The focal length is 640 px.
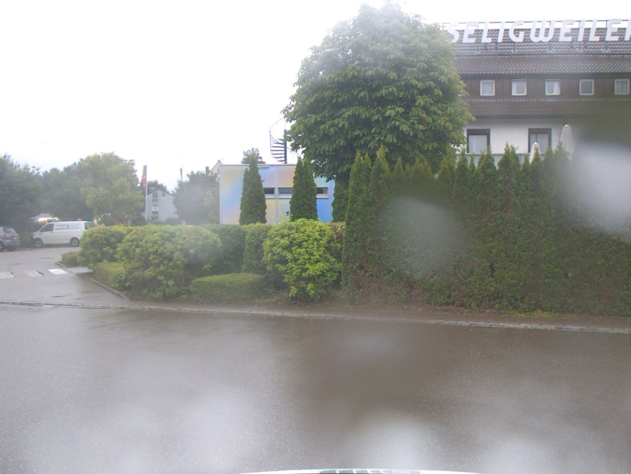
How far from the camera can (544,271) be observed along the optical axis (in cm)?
1153

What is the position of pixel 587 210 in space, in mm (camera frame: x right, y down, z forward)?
(4870, -450, 11232)

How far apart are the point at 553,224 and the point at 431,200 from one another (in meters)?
2.33

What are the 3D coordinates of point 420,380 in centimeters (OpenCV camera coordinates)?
(204, 267, 1235)

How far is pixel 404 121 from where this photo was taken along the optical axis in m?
16.4

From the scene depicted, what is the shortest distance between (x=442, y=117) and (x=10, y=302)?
38.2ft

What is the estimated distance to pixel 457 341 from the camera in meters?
12.2

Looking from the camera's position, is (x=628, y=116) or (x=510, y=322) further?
(x=628, y=116)

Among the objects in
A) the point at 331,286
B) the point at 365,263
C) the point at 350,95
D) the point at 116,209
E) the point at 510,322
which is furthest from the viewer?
the point at 116,209

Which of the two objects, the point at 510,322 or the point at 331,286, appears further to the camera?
the point at 331,286

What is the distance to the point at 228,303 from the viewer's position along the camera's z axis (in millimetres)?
14022

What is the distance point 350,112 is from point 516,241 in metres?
6.33

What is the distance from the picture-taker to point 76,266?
24.5 metres

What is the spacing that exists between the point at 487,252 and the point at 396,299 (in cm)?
203

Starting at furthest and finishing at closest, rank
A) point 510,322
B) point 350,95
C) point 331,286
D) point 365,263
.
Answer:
1. point 350,95
2. point 331,286
3. point 365,263
4. point 510,322

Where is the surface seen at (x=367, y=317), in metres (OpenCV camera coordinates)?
(0.97, 1.42, 11.74)

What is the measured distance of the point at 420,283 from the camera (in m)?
12.5

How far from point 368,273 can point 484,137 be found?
22650 mm

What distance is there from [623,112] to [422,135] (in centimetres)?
2053

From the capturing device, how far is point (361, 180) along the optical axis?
42.6ft

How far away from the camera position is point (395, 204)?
1268cm

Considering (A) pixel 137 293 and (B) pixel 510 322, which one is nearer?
(B) pixel 510 322

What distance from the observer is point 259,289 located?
47.4 ft
